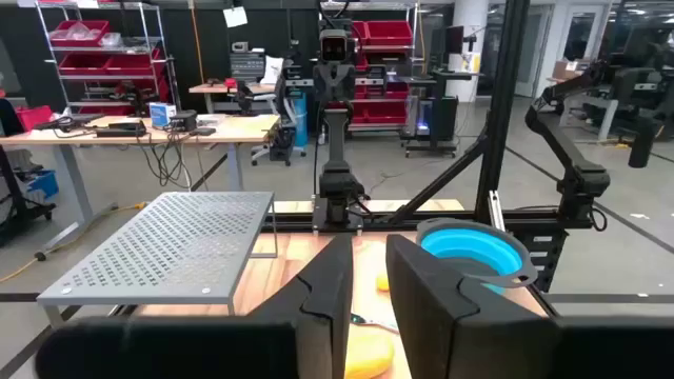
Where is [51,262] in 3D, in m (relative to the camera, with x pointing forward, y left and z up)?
(2.144, 1.836, -0.447)

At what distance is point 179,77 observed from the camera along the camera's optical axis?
4.25m

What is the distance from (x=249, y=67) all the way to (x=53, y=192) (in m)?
2.31

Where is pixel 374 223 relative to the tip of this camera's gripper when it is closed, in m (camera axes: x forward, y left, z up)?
(0.733, -0.075, -0.058)

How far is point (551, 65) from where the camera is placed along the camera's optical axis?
4735mm

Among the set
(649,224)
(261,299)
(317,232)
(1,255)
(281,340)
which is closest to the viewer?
(281,340)

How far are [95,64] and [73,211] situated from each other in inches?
94.52

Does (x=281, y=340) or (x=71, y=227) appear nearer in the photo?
(x=281, y=340)

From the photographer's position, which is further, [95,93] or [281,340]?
[95,93]

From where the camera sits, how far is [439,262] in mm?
83

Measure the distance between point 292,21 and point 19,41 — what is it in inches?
125.87

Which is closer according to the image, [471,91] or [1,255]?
[1,255]

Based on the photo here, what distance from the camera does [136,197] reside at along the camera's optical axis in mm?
3020

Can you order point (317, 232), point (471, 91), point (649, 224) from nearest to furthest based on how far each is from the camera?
point (317, 232), point (649, 224), point (471, 91)

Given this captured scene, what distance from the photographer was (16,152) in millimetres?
2426

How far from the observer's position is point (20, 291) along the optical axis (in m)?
1.90

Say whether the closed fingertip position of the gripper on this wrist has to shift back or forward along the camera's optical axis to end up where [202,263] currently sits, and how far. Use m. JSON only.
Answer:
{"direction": "forward", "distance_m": 0.353}

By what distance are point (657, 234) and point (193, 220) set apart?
10.051 feet

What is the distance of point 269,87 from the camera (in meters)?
3.66

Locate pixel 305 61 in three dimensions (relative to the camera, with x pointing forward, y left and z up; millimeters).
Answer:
(4249, 423, 1634)

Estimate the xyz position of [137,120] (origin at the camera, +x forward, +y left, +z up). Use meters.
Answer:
(2.178, 1.303, 0.463)

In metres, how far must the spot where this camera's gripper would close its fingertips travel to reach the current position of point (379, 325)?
0.50

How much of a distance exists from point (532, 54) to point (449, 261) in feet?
17.34

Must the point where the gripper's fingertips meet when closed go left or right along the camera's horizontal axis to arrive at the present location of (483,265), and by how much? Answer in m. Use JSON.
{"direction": "right", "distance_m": 0.277}

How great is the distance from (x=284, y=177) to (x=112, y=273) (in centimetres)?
305.6

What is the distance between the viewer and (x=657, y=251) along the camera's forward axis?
2.19 metres

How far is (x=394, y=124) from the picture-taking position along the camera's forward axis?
430.7 cm
